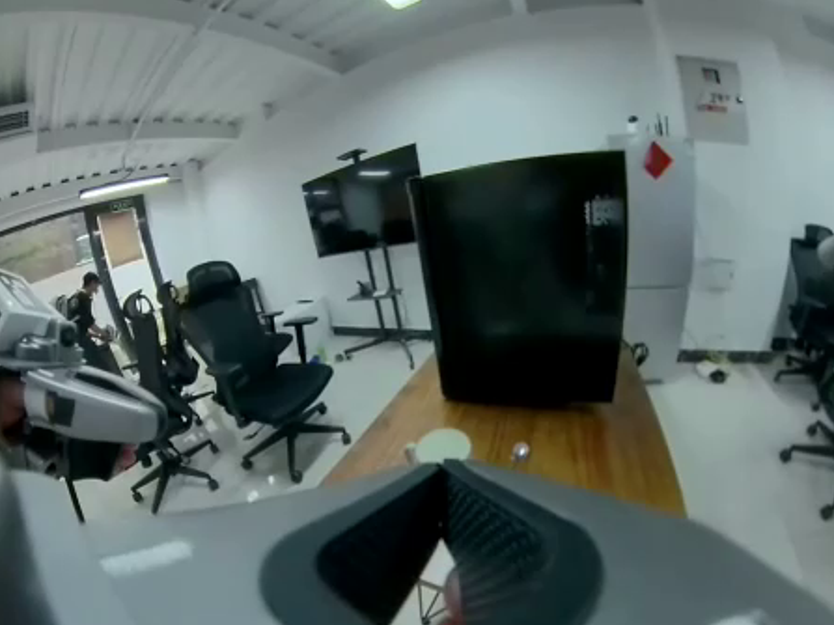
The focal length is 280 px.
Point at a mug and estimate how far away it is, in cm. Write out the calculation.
Pixel: (441, 444)
Edge pixels: (407, 445), (471, 445)
Apparent size = 471 − 407 = 64 px
Actual size ≈ 9.7 cm
Depth = focal length × actual size / apparent size = 280 × 9.7 / 64 = 42.4 cm
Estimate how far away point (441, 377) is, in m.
0.63
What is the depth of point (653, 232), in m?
1.28
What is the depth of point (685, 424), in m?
1.20
